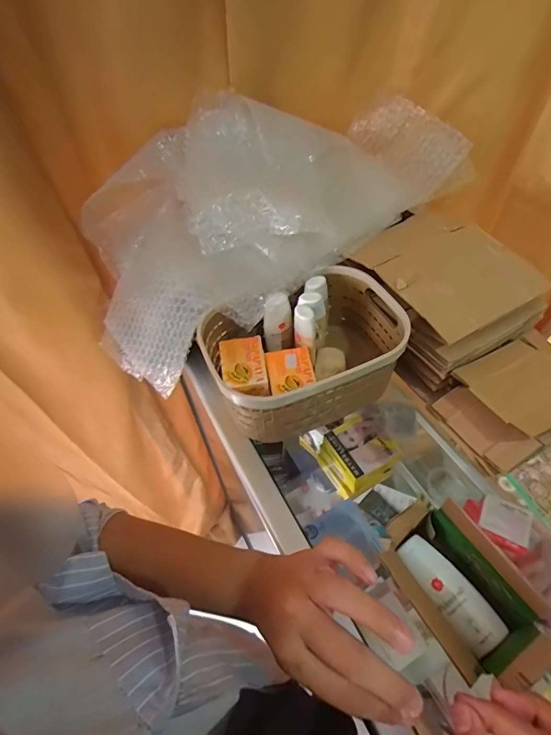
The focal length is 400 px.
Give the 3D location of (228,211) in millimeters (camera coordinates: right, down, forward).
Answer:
(-55, -183, 469)

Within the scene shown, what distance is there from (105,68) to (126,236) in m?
0.203

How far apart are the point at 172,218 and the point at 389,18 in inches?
14.61

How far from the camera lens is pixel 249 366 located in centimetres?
46.1

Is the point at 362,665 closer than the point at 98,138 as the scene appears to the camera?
Yes

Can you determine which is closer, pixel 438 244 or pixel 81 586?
pixel 81 586

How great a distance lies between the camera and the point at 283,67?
52.9cm

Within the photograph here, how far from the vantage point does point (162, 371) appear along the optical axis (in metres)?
0.500

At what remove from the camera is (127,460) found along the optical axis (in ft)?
2.625

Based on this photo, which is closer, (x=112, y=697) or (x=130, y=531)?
(x=112, y=697)

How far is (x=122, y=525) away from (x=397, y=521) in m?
0.261

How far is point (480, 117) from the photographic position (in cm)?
59.0

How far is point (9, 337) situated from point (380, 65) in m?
0.665

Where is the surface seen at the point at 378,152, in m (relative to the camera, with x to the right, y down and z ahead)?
(0.150, -0.313, 0.582)

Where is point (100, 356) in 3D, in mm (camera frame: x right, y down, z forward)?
(-288, -18, 655)

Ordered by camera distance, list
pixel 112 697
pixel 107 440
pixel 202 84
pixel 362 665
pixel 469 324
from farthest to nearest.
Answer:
pixel 107 440 > pixel 202 84 > pixel 469 324 > pixel 362 665 > pixel 112 697

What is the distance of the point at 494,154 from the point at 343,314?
38.3cm

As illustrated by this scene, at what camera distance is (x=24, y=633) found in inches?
7.80

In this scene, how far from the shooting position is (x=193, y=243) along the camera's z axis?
0.481m

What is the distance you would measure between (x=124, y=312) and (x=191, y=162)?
215 millimetres

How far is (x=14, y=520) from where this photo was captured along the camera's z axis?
0.356 metres

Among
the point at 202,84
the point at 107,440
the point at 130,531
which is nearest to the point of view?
the point at 130,531

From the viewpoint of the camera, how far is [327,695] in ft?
0.773
